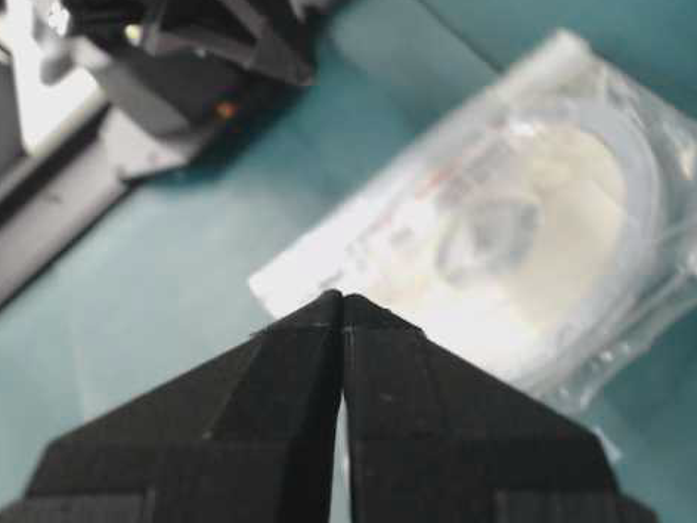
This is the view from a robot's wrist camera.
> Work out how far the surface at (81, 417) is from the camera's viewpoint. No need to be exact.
60 cm
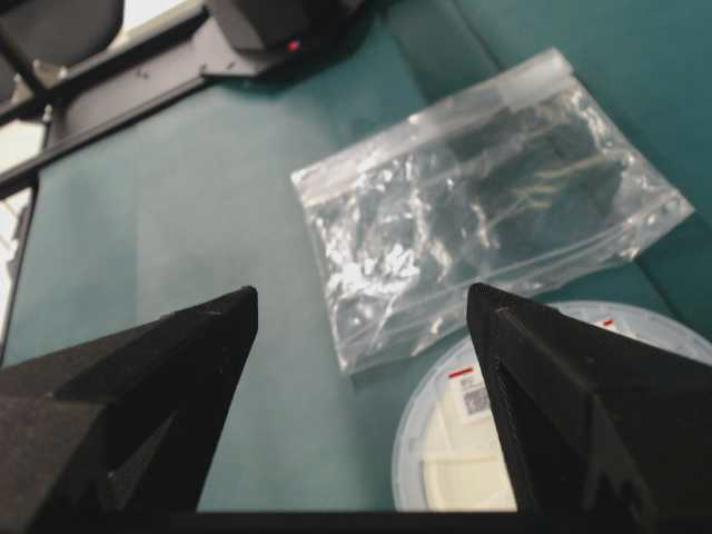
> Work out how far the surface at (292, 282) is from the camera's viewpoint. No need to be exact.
51 cm
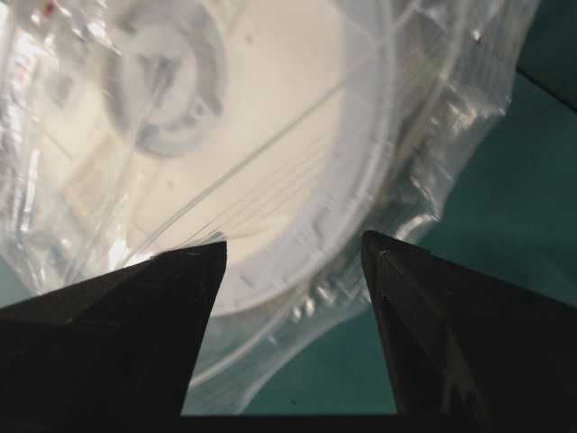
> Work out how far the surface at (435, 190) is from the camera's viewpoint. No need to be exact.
17 cm
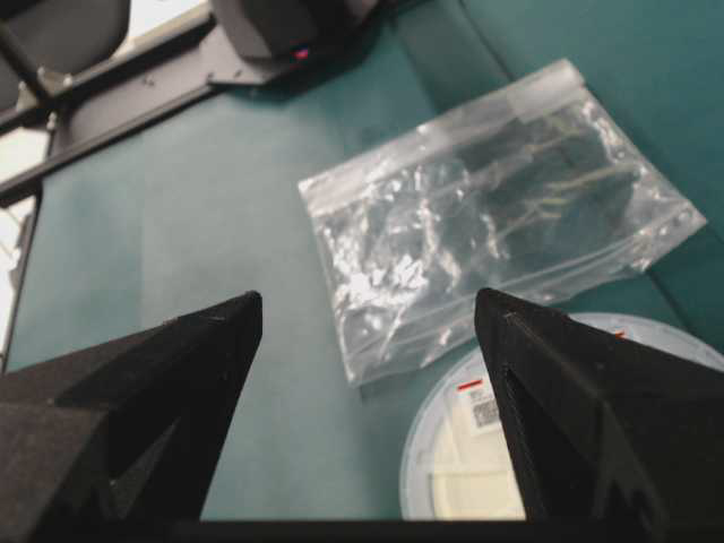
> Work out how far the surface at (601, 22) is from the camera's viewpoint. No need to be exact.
58 cm
